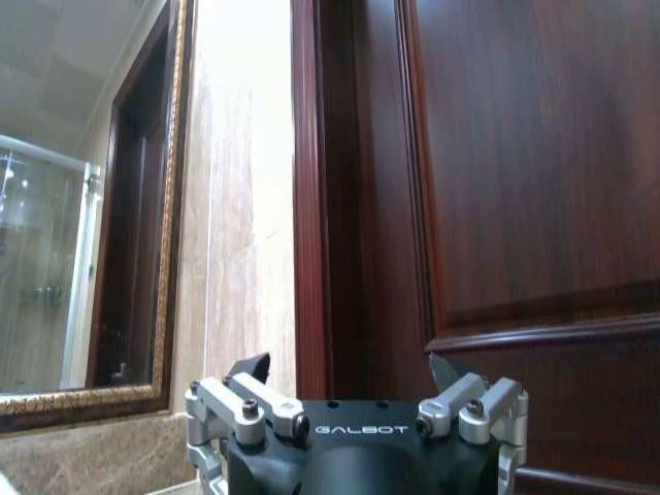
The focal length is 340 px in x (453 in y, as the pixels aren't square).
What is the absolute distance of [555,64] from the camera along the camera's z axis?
0.481 m

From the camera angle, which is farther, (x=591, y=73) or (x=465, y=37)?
(x=465, y=37)

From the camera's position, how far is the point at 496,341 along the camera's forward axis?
18.90 inches

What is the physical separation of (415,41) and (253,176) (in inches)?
17.99

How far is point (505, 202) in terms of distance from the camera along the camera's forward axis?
499 millimetres

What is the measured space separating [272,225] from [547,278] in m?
0.543

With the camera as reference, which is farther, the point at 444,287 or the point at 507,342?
the point at 444,287

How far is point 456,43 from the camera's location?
595 millimetres

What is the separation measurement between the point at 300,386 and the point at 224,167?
1.944 ft

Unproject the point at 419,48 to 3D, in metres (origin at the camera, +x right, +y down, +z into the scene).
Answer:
(0.163, -0.293, 0.649)

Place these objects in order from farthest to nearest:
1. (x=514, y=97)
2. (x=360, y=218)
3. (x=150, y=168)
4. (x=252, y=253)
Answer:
(x=150, y=168) > (x=252, y=253) > (x=360, y=218) > (x=514, y=97)

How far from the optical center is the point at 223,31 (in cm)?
100.1

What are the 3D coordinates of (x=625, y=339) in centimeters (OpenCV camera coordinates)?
(33.3, 7.5, 38.7)

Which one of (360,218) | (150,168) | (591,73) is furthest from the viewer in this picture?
(150,168)

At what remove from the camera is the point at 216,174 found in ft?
3.269

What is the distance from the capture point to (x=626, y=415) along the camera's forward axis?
37.7 cm

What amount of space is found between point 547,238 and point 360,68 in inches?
18.60

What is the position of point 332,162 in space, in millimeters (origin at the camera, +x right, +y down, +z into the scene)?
(-4, -133, 665)

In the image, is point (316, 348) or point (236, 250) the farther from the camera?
point (236, 250)

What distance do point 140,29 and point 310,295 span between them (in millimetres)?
1358

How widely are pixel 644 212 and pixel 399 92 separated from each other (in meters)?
0.410

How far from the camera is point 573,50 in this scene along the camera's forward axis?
1.531 feet

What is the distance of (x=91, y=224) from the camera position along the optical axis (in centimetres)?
189.5
